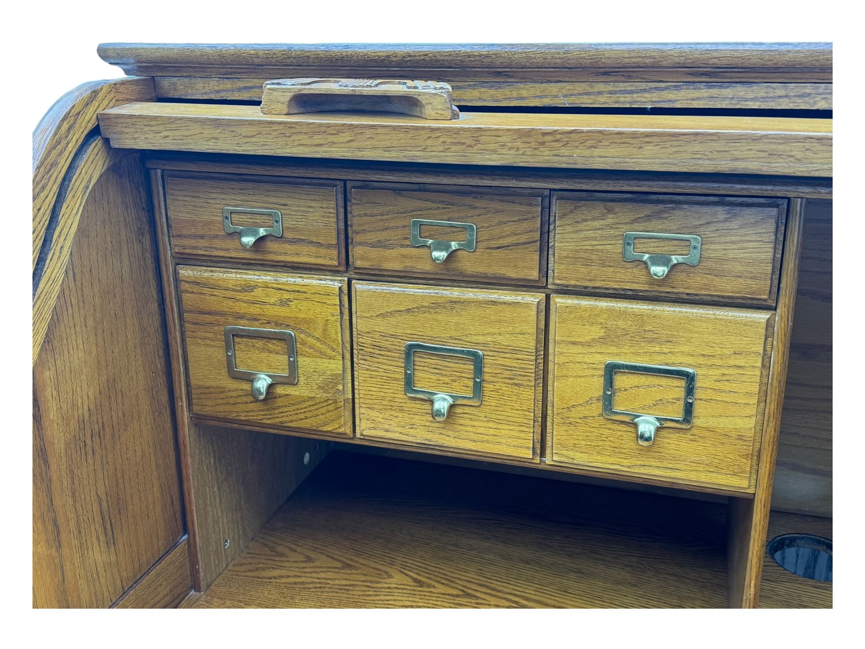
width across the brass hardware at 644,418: 7 centimetres
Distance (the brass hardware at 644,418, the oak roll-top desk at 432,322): 19 centimetres
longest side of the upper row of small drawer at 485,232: 48 centimetres
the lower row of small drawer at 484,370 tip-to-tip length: 47 centimetres
